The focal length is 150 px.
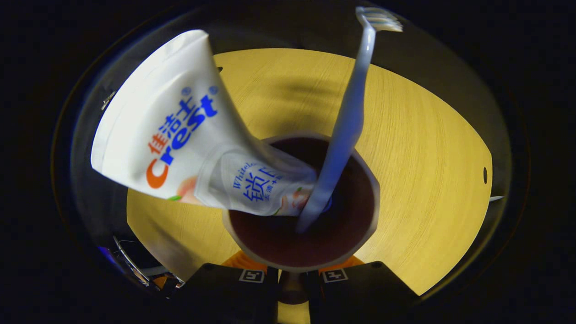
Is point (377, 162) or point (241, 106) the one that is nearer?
point (377, 162)

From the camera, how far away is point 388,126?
0.619ft

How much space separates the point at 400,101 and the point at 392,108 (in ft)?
0.127

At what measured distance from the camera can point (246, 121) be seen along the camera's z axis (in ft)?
0.760

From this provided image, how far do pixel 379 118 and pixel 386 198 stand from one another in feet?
0.463

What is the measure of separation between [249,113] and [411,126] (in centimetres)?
28.5

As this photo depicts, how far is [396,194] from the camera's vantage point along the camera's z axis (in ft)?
0.530

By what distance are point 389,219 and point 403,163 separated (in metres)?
0.096

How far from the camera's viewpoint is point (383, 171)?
17.4cm

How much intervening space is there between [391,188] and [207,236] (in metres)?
0.304

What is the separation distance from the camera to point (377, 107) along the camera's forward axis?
200 millimetres

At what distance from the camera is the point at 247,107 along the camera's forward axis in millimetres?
239

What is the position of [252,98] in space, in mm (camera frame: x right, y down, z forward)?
(-66, -134, 243)

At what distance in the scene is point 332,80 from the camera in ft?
0.747

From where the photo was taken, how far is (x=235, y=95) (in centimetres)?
25.4

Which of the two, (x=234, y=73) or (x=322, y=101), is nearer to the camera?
(x=322, y=101)

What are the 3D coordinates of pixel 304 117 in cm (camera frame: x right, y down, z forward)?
(2.5, -7.7, 21.6)

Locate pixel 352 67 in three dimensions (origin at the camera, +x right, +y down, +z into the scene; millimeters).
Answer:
(139, -236, 232)

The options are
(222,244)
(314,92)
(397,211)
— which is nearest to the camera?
(397,211)

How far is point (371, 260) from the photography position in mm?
140

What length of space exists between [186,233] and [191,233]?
0.017 metres

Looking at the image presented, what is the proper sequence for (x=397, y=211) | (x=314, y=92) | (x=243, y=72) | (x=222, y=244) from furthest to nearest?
(x=243, y=72) → (x=314, y=92) → (x=222, y=244) → (x=397, y=211)

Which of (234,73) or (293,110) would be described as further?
(234,73)
